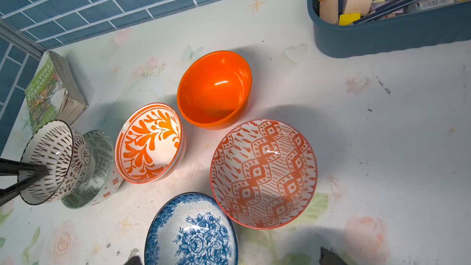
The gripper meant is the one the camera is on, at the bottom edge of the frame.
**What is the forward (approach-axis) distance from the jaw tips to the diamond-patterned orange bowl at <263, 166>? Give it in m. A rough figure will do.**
Approximately 0.17 m.

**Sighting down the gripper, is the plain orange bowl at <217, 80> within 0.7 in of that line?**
No

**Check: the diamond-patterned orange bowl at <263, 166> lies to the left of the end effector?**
No

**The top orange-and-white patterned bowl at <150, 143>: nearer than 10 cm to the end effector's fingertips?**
No

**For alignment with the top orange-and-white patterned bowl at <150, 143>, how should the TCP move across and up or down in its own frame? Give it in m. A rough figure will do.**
You'd move 0.13 m left and 0.06 m down.

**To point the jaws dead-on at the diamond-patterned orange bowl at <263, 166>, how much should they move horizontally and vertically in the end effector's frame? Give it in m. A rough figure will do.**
It's 0.05 m right and 0.06 m down in the gripper's frame.

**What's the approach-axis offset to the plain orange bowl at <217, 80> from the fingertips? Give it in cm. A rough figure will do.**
Around 27 cm forward.

